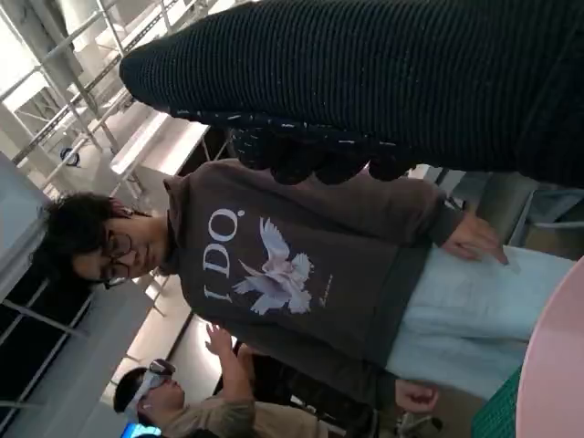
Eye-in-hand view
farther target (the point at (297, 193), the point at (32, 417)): The point at (32, 417)
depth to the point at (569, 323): 22 centimeters
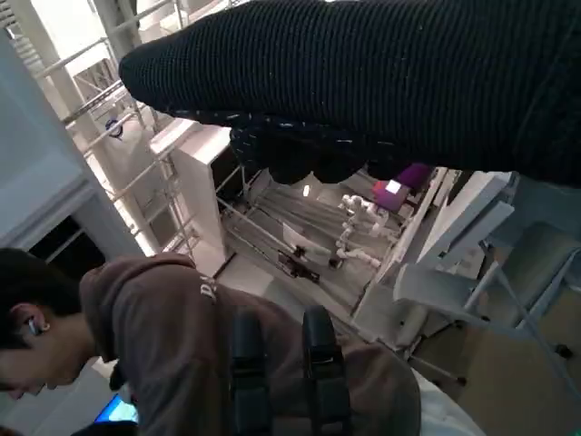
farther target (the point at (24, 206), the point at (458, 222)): The point at (24, 206)
